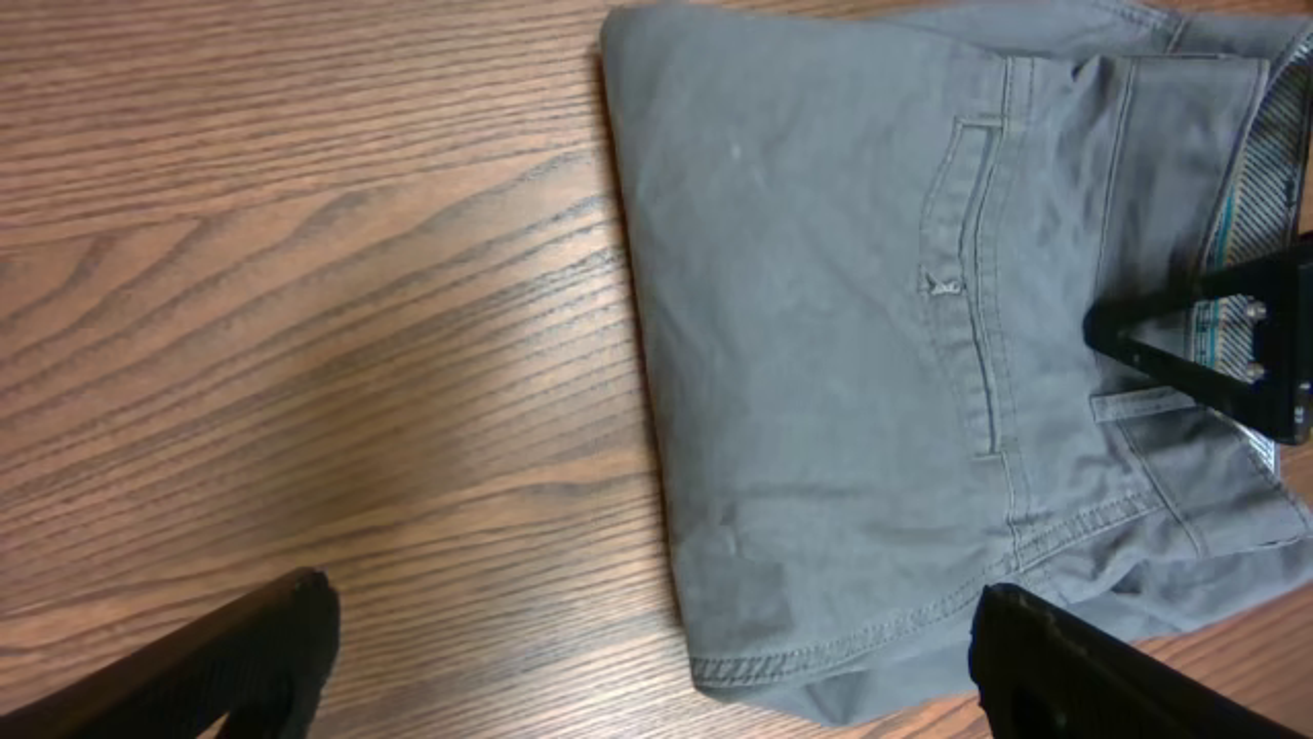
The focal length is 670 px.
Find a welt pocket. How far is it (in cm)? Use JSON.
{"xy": [965, 177], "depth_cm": 28.4}
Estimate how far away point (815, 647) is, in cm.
25.8
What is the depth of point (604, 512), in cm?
27.7
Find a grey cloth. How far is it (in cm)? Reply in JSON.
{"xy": [924, 175], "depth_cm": 27.9}
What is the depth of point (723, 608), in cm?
26.0
